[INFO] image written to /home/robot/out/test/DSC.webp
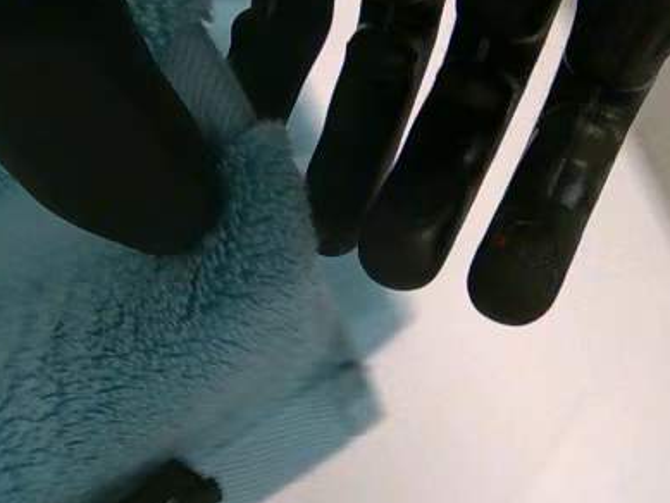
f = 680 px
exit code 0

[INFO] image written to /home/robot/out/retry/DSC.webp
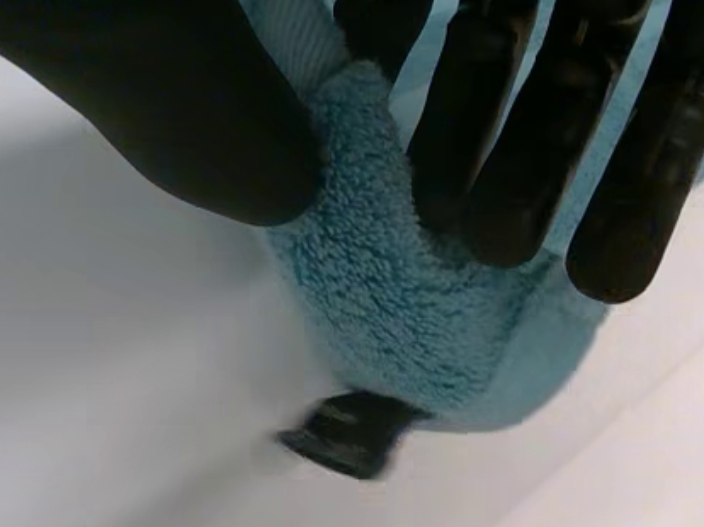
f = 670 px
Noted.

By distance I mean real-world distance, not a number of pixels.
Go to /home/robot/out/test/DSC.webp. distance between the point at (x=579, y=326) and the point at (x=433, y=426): 17.3 cm
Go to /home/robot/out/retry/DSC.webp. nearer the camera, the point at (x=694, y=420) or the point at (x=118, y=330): The point at (x=118, y=330)
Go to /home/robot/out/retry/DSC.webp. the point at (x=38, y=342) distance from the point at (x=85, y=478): 4.4 cm
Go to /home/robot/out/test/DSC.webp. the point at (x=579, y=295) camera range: 46.3 cm
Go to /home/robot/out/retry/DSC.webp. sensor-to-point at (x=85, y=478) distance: 20.7 cm
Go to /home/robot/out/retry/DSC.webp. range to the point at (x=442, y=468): 26.1 cm
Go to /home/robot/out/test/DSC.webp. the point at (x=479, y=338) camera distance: 37.2 cm
